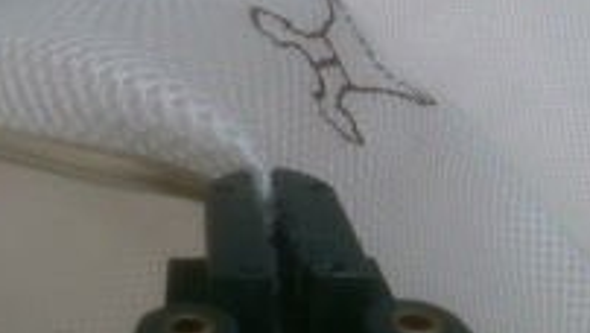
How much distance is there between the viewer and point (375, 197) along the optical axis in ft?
0.74

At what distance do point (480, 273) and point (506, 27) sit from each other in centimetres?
16.5

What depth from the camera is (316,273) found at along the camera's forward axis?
78 millimetres

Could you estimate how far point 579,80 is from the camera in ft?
1.10

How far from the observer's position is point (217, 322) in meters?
0.07

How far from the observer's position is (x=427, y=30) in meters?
0.33

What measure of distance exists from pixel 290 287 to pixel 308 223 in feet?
0.03

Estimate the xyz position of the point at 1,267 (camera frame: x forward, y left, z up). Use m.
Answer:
(0.196, 0.096, -0.033)

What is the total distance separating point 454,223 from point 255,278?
16.4 centimetres

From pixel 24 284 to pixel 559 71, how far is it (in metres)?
0.27

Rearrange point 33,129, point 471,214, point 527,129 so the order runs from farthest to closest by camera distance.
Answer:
point 527,129
point 471,214
point 33,129

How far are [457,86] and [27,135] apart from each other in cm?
23.1

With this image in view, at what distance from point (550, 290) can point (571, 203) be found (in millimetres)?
84

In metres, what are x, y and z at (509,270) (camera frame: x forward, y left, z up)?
(0.227, -0.072, -0.035)

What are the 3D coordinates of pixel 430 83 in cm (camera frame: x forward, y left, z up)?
(31.2, -6.3, 3.9)

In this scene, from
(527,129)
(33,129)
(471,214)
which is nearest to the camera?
(33,129)

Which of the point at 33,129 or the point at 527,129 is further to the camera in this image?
the point at 527,129

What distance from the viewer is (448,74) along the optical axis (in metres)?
0.32

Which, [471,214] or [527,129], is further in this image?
[527,129]

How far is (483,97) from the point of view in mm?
316

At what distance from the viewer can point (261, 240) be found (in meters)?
0.09

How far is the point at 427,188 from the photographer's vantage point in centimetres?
23.5
